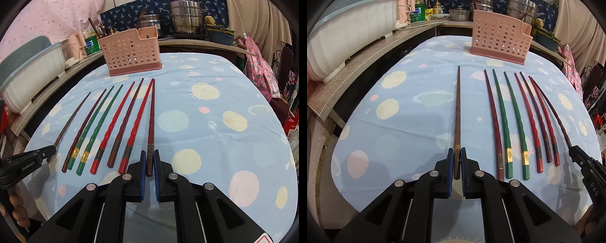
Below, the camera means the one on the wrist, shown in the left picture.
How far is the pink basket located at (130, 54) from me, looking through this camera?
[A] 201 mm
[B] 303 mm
B

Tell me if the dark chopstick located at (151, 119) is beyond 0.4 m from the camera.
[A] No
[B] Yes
A

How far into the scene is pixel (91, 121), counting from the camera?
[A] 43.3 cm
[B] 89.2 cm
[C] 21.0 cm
C

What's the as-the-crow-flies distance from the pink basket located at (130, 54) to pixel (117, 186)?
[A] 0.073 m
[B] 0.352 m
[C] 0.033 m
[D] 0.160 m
B

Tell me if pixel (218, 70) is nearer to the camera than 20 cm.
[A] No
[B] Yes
A

